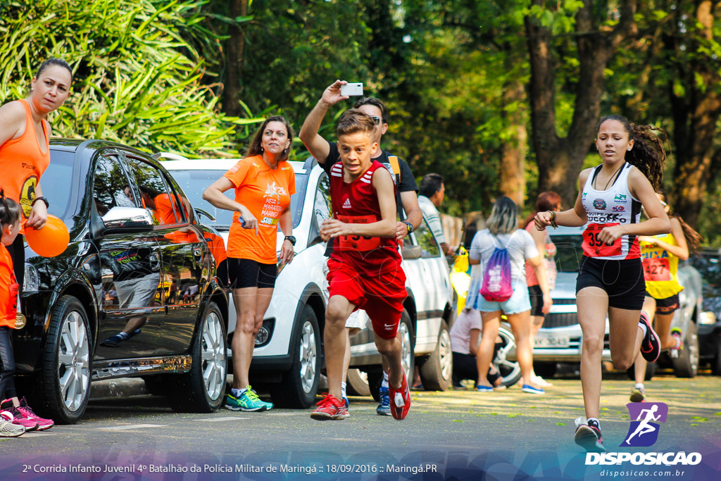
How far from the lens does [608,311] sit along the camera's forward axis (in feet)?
44.0

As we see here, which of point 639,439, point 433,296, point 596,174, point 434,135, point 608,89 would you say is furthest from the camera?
point 434,135

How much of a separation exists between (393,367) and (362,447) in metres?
1.50

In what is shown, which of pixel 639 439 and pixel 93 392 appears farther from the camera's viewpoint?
pixel 93 392

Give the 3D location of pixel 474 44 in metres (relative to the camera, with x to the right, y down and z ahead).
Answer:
(2.94, -5.06, 56.81)

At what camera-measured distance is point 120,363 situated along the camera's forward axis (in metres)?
14.5

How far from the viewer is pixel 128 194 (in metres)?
15.2

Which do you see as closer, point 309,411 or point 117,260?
point 117,260

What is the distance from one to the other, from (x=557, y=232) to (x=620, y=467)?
725 inches

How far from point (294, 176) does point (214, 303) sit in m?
1.61

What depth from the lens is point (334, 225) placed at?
11375mm

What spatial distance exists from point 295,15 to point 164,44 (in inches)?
517

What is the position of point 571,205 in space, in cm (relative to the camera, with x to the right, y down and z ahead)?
(333, -56, 3469)

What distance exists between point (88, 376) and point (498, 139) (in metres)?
36.9

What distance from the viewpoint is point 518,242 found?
23.3 m

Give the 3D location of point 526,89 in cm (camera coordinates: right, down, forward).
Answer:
(402, -365, 5328)

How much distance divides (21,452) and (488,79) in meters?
46.1

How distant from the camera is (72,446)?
11297mm

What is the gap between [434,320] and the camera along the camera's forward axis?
22.4 m

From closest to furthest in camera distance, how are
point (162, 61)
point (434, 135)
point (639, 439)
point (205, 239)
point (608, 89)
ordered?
point (639, 439) < point (205, 239) < point (162, 61) < point (608, 89) < point (434, 135)

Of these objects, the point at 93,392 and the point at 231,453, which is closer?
the point at 231,453

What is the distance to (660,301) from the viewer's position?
21.2m

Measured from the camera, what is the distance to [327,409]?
12.3 metres
